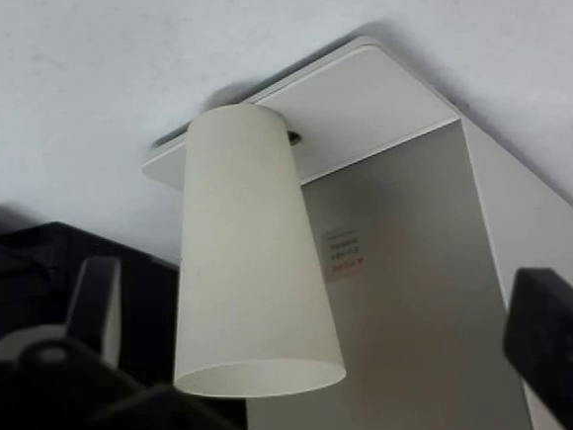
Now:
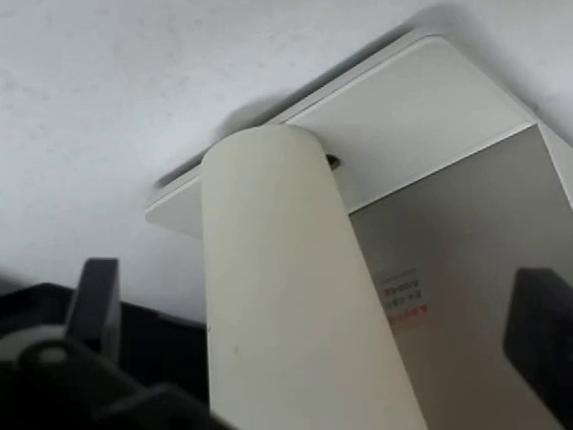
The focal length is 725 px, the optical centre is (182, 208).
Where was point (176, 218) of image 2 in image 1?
[166, 174]
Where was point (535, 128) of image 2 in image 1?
[459, 122]
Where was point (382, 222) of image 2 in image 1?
[331, 191]
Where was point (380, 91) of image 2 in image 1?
[330, 84]
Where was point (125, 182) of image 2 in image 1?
[127, 141]
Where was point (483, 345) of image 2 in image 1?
[398, 293]
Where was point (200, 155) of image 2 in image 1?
[186, 124]
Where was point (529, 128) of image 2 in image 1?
[453, 122]
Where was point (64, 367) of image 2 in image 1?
on the gripper
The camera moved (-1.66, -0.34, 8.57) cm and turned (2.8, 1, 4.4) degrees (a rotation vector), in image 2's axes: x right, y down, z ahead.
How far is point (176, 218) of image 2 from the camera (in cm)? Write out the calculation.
Match in image 1: (166, 174)
Lens distortion: small
Without the rotation = (166, 174) rotated by (-2.8, -1, -4.4) degrees = (152, 211)
Disparity in x = 152 − 176 = -24 px
Pixels from centre = 152 − 182 = -30 px
Depth = (focal length × move right − pixels from centre × move ahead) ÷ disparity = (725 × (-1.66) − (-30) × 8.57) ÷ (-24) = (-1203.5 − (-257.1)) ÷ (-24) = -946.4 ÷ (-24) = 39.4 cm
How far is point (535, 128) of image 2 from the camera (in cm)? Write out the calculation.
Match in image 1: (459, 122)
Lens distortion: small
Without the rotation = (459, 122) rotated by (-2.8, -1, -4.4) degrees = (437, 138)
Disparity in x = 437 − 535 = -98 px
Pixels from centre = 437 − 182 = 255 px
Depth = (focal length × move right − pixels from centre × move ahead) ÷ disparity = (725 × (-1.66) − 255 × 8.57) ÷ (-98) = (-1203.5 − 2185.35) ÷ (-98) = -3388.85 ÷ (-98) = 34.6 cm
